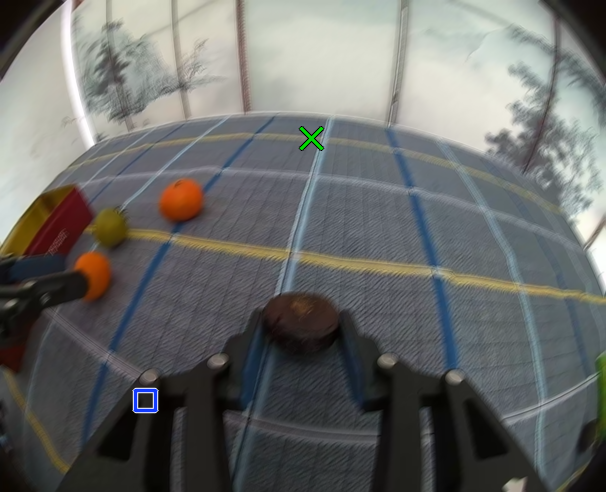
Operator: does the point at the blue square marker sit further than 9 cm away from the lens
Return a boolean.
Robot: false
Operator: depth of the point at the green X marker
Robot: 29.9 cm
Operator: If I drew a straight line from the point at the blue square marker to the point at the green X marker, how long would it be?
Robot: 33.3 cm
